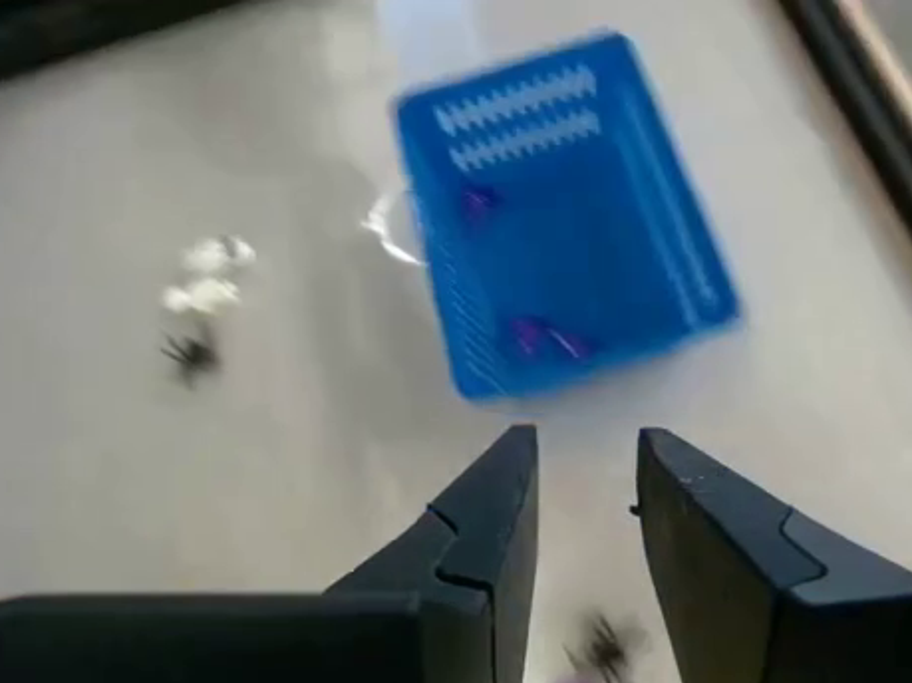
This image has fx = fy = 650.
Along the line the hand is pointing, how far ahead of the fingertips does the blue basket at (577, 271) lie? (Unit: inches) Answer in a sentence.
The forward offset of the blue basket at (577, 271) from the gripper's fingertips along the approach axis is 8.6 inches.

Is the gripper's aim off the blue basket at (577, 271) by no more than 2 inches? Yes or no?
yes

